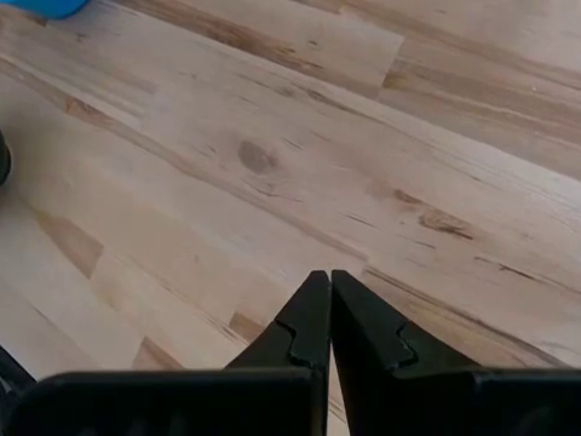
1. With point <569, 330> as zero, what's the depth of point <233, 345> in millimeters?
About 71 mm
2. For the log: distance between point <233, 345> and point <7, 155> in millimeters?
About 273 mm
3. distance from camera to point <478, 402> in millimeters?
About 35 mm
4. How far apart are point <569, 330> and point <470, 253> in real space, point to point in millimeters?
About 61 mm
